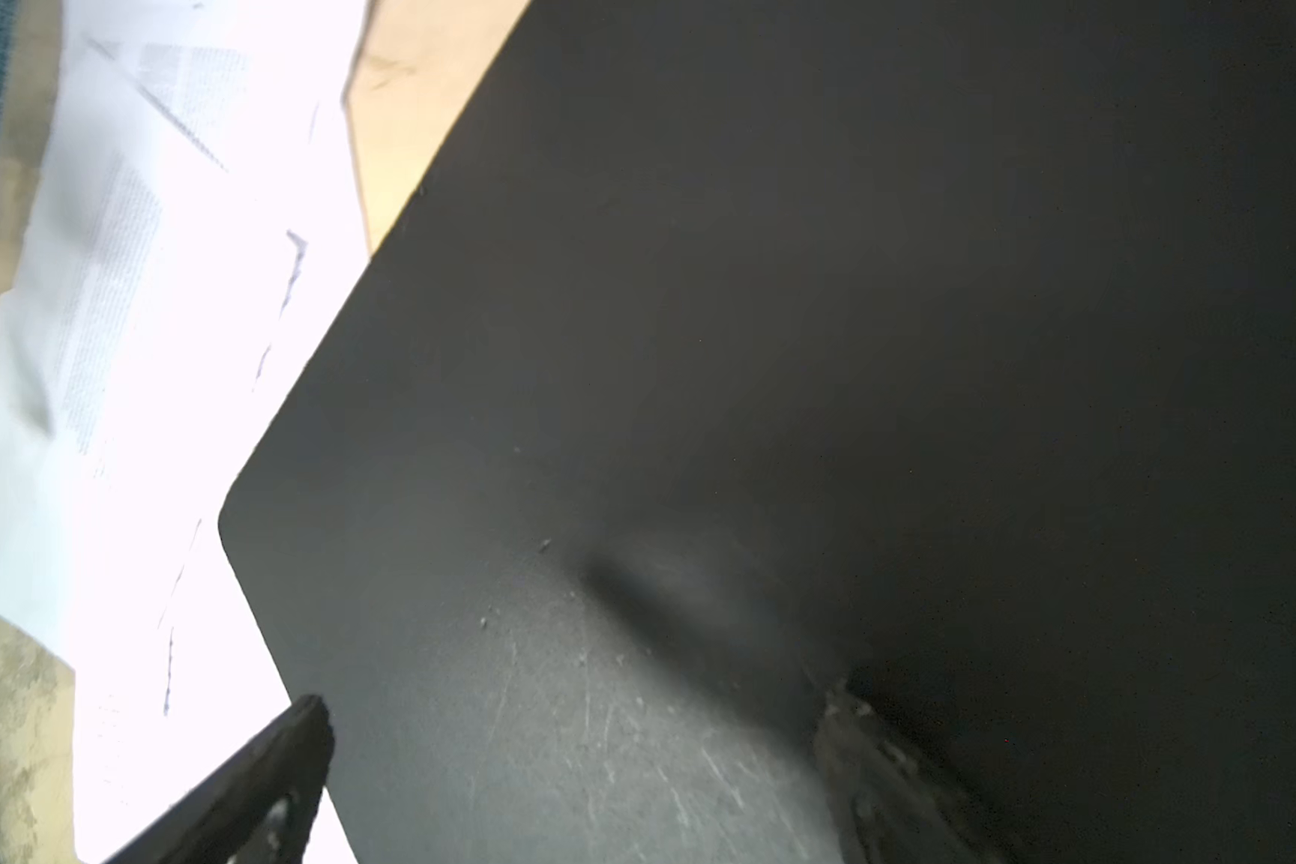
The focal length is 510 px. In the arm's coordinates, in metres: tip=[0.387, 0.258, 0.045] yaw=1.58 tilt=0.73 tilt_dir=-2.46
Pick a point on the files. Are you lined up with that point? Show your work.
Files: at (177, 390)
Going straight down, the gripper lands at: (630, 681)
Error right in the image ≈ -0.225 m
Error up in the image ≈ 0.084 m
Image right, in the arm's axes = (cos(yaw), sin(yaw)) = (cos(1.58), sin(1.58)) = (-0.009, 1.000)
Image up, in the arm's axes = (-sin(yaw), cos(yaw)) = (-1.000, -0.009)
Move = error right · image right + error up · image up = -0.225 · (-0.009, 1.000) + 0.084 · (-1.000, -0.009) = (-0.082, -0.226) m
New position = tip + move = (0.387, 0.258) + (-0.082, -0.226) = (0.305, 0.032) m
Distance to move = √((-0.082)² + (-0.226)²) = 0.240 m
Lined up (within 0.02 m)? 0.240 ≥ 0.02, so no
